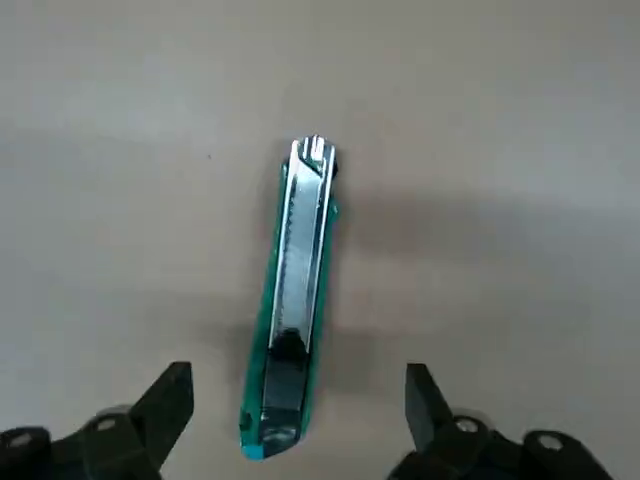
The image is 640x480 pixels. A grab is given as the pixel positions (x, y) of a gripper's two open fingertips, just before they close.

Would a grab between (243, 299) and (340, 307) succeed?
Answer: Yes

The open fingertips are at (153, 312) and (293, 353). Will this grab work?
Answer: No

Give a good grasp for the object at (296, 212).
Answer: [[241, 293], [345, 311]]

